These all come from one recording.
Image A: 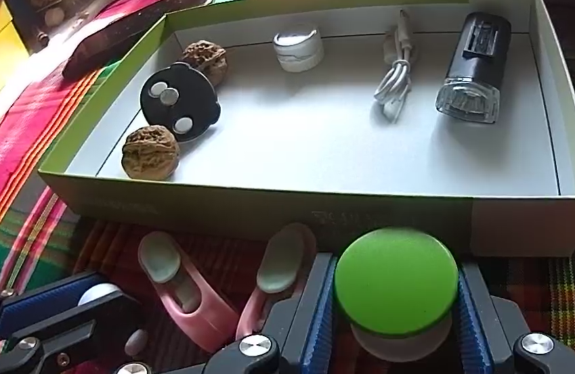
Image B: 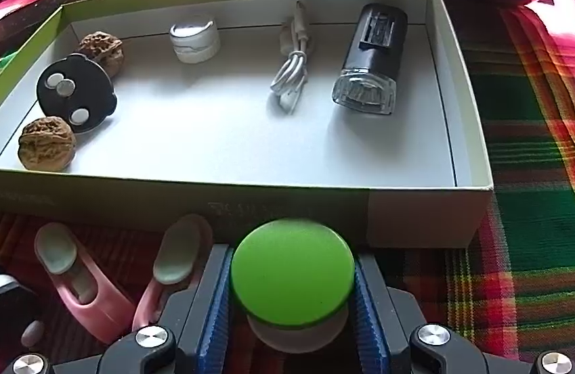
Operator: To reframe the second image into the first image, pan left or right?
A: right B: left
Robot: B
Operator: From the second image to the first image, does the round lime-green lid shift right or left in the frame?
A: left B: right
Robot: B
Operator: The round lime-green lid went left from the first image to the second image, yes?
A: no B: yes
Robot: B
